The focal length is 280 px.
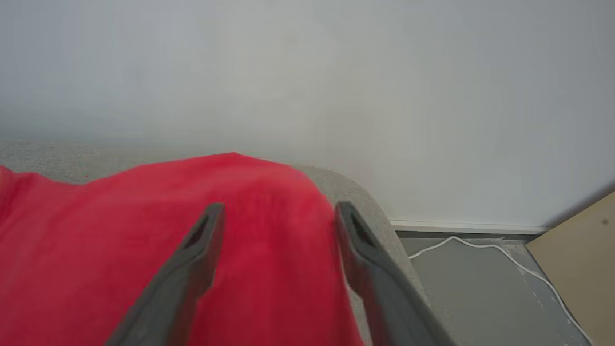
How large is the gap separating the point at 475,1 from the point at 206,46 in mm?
318

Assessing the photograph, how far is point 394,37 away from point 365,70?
0.05 metres

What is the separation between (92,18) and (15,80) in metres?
0.12

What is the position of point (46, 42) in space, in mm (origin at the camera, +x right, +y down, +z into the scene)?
(-263, -132, 259)

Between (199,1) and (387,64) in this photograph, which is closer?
(199,1)

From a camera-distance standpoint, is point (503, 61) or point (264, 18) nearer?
point (264, 18)

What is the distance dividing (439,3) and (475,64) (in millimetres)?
121

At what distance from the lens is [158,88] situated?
1.088 feet

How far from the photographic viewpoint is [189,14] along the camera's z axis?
279 mm

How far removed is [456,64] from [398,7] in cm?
13.2

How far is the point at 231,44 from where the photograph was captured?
315 mm

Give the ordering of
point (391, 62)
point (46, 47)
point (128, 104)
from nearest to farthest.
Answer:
point (46, 47), point (128, 104), point (391, 62)

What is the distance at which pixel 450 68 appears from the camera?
40.7 cm

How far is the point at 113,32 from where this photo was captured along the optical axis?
0.891 ft

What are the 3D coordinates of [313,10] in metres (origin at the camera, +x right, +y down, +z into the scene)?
(0.006, -0.178, 0.310)

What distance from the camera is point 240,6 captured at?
0.29 metres

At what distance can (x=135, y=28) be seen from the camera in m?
0.28

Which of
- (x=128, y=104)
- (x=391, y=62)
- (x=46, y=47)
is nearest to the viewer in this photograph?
(x=46, y=47)

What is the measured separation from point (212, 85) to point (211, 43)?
5.4 centimetres

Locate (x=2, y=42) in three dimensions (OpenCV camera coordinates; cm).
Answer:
(-30.1, -13.1, 24.6)

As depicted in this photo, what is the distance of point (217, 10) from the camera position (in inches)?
11.15

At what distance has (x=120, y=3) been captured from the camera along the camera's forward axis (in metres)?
0.26

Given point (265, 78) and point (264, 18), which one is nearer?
point (264, 18)
